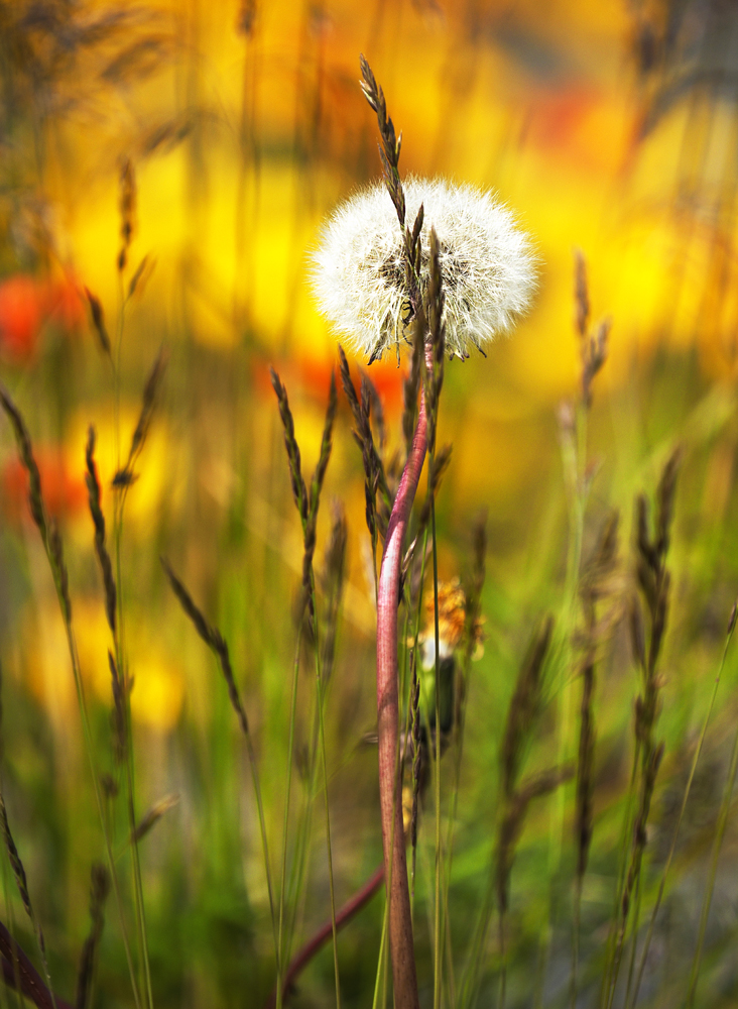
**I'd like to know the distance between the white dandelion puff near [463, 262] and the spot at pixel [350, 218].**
2.5 centimeters

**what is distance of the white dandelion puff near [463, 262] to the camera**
16.8 centimeters

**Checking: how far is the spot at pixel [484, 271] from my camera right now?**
16.7 centimeters

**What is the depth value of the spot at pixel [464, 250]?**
16.6 centimeters

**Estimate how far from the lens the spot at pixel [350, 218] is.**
17.0 centimeters

